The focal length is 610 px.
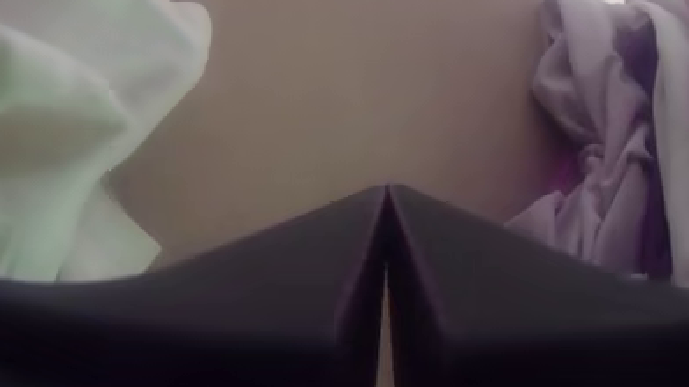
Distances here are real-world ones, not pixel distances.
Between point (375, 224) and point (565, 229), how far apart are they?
0.702ft

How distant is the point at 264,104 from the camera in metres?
0.270

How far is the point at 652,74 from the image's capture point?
0.999 feet

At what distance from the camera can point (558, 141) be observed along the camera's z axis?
1.152 feet

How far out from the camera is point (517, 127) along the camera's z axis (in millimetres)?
339

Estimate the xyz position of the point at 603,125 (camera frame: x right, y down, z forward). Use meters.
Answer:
(0.139, -0.032, 0.303)

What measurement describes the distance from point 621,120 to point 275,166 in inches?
7.06

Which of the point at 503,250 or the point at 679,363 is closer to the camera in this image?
the point at 679,363

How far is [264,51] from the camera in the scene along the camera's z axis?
279 millimetres

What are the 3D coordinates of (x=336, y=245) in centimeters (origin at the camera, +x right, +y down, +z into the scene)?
(-0.1, 0.6, 6.9)

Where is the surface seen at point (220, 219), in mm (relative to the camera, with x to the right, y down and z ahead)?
(-50, 12, 245)

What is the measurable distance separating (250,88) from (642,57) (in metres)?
0.222

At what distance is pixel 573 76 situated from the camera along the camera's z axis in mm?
335

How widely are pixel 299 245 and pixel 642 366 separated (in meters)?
0.039

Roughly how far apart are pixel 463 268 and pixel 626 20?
347 mm

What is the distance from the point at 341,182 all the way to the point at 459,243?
21.0cm

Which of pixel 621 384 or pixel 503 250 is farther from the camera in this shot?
pixel 503 250

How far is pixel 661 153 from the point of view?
0.271 meters

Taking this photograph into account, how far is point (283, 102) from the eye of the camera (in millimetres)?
275

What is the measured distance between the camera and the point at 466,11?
353mm
